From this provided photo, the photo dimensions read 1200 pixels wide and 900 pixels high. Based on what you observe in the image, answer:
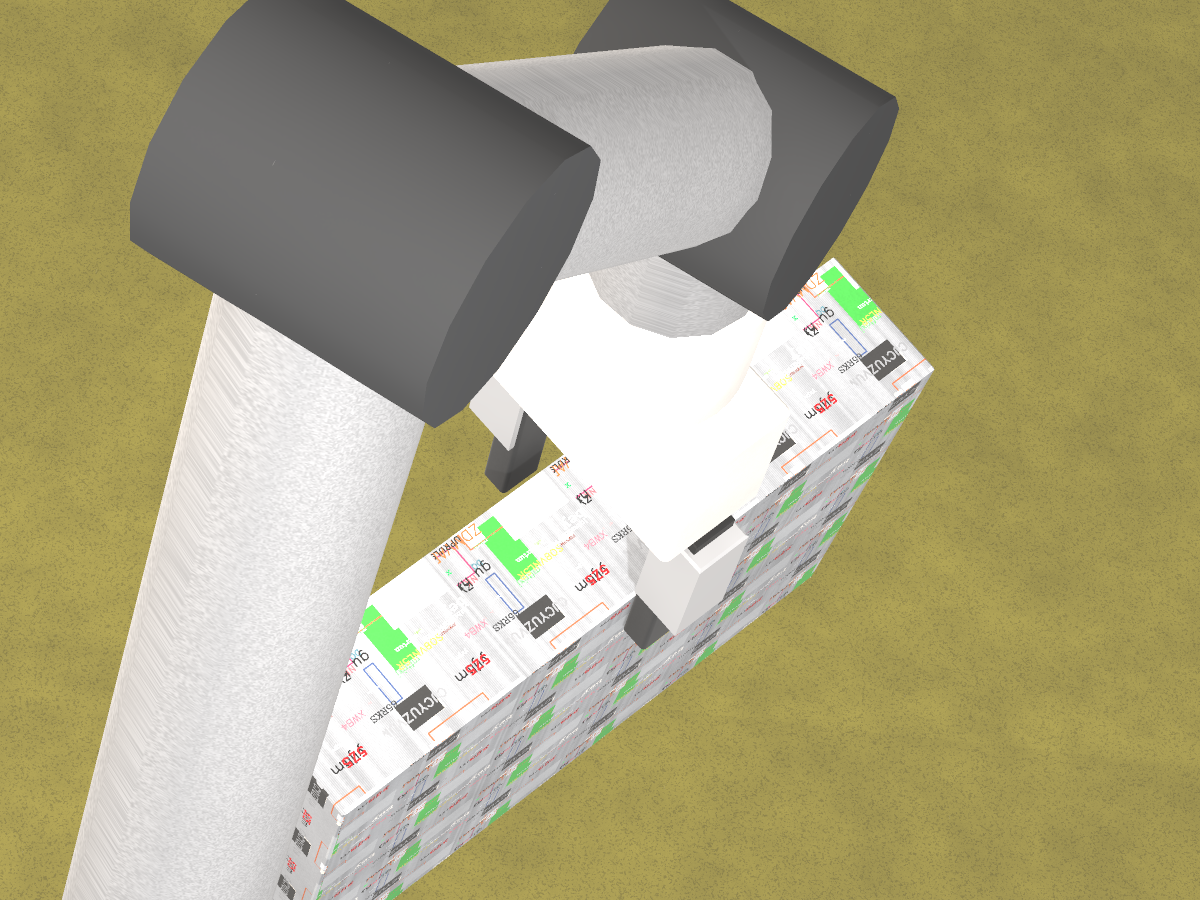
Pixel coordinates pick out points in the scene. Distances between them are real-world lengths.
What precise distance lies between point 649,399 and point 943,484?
75.46 inches

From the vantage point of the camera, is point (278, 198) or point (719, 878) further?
point (719, 878)

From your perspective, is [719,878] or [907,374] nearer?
[907,374]

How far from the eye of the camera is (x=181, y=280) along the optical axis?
119.73 inches

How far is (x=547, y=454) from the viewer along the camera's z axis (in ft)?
9.886

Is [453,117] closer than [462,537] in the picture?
Yes

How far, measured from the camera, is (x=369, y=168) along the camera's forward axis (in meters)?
0.847

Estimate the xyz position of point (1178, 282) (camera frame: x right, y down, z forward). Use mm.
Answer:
(495, -143, 3301)

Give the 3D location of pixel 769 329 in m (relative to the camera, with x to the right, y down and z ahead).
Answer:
(0.061, -0.043, 1.387)

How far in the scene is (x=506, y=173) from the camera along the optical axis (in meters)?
0.848

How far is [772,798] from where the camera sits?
285.0 cm

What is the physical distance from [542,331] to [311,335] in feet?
1.208

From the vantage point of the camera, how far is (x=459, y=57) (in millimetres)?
3274

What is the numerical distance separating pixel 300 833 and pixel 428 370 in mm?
515

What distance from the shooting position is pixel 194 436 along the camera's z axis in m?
0.927

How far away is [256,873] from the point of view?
104.4 cm

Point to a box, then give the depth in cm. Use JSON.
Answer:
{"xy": [553, 609], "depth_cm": 132.9}

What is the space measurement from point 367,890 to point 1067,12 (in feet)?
7.196
